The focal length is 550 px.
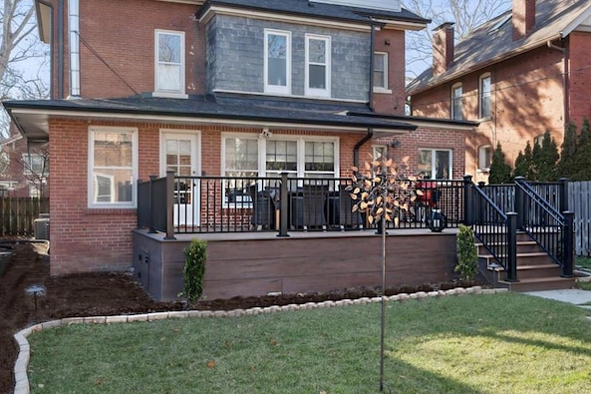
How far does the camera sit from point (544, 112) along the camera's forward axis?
1924 centimetres

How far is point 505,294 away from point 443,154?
30.4ft

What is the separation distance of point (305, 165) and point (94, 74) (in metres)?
5.45

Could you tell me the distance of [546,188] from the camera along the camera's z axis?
11619 millimetres

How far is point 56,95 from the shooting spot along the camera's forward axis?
1323 cm

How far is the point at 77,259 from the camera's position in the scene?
10.7 meters

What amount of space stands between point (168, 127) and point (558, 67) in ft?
45.2

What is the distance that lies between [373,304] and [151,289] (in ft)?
11.1

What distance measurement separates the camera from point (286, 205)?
857 centimetres

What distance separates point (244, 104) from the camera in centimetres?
1323

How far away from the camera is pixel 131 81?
517 inches

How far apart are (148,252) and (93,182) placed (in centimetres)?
279

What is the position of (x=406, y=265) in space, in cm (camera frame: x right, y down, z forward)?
(183, 114, 934)

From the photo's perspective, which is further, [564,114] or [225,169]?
[564,114]

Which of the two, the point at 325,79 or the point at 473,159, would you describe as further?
the point at 473,159

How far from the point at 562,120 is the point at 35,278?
16.3 meters

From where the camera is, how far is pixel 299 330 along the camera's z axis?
617cm

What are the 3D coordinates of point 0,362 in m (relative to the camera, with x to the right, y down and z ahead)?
(-2.85, 1.60, 5.22)

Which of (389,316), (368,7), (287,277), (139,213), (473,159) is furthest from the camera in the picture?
(473,159)

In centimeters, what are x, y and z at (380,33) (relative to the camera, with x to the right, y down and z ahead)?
(250, -488, 1650)

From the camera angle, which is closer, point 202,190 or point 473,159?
point 202,190

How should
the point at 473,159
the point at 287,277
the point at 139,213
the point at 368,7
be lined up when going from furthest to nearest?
the point at 473,159
the point at 368,7
the point at 139,213
the point at 287,277

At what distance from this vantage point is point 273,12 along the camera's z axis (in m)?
13.6
